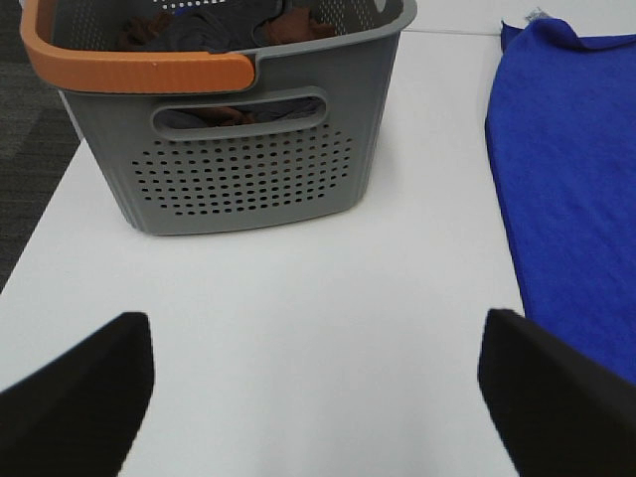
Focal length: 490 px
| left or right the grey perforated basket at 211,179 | Left. |
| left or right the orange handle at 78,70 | Left. |
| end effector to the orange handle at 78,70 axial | 0.204 meters. |
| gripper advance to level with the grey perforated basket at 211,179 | 0.273 meters. |
